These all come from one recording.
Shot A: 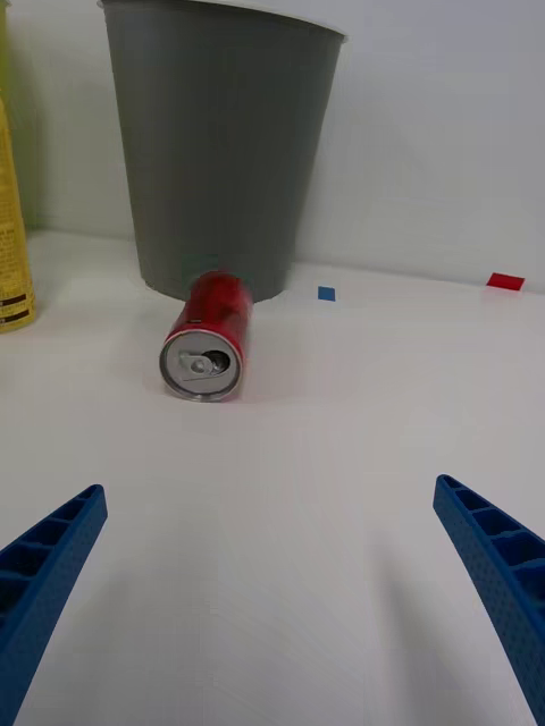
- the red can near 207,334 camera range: 0.270m.
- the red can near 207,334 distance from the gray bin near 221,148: 0.173m.
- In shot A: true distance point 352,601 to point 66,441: 0.170m.
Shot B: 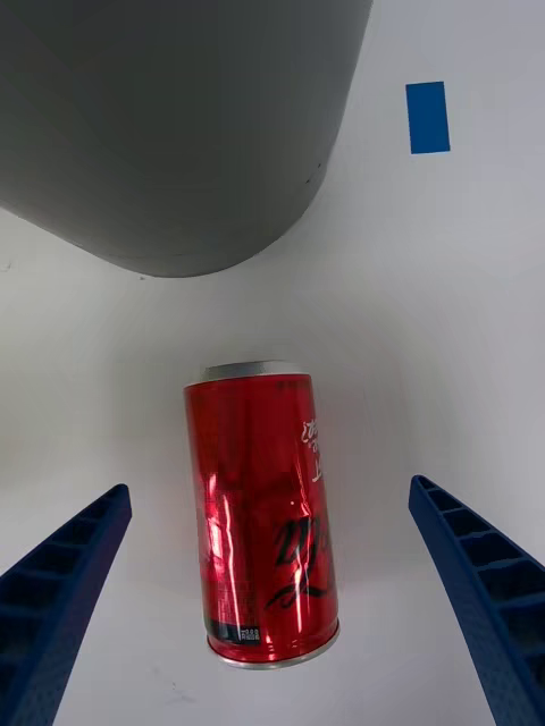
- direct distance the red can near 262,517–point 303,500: 0.016m.
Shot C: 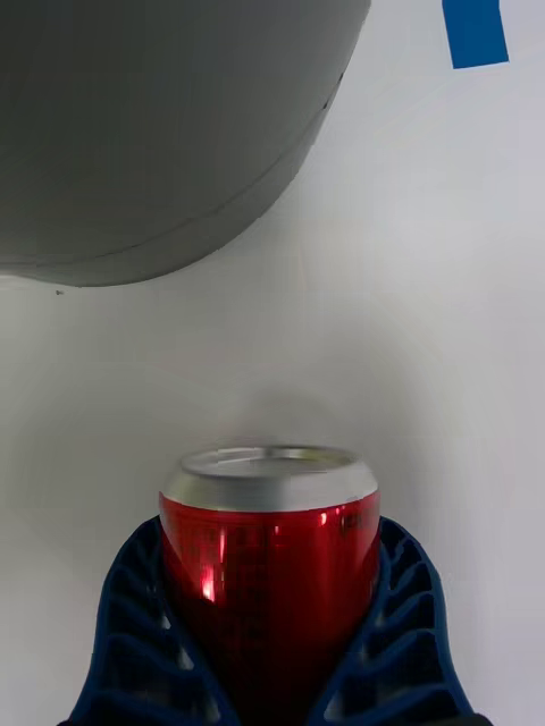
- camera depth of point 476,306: 0.143m.
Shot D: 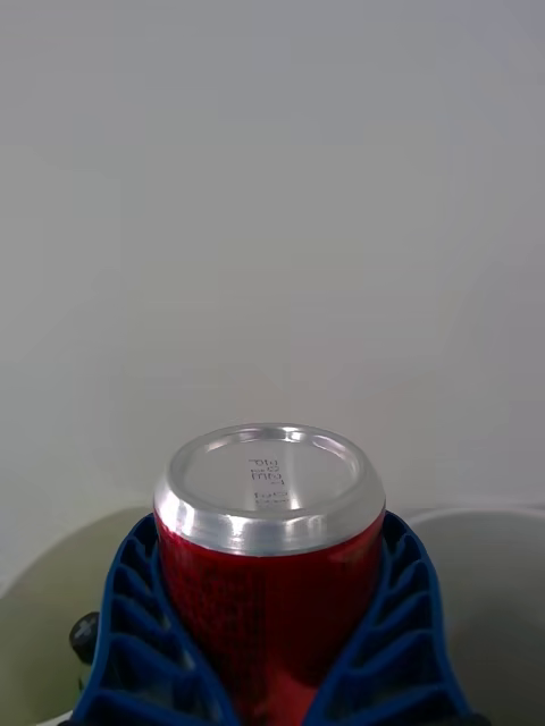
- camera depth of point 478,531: 0.308m.
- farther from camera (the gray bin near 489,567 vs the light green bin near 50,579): The light green bin.
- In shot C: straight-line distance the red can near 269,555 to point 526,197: 0.138m.
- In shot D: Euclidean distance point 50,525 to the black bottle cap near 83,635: 0.218m.
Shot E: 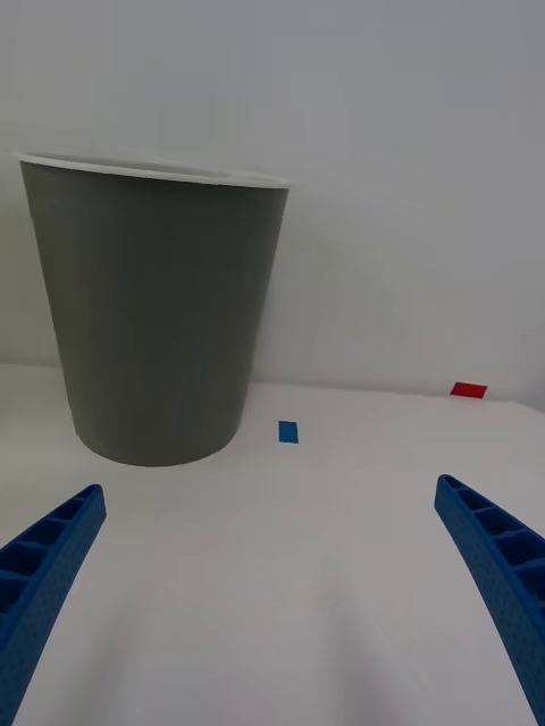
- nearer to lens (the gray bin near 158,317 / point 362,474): The gray bin near 158,317.
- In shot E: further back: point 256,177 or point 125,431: Point 256,177.
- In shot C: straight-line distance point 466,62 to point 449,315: 0.086m.
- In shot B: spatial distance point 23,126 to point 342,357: 0.154m.
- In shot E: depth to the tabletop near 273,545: 0.312m.
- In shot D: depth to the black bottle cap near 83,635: 0.357m.
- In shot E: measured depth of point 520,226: 0.477m.
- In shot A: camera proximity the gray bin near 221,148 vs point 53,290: The gray bin near 221,148.
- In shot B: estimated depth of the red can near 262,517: 0.155m.
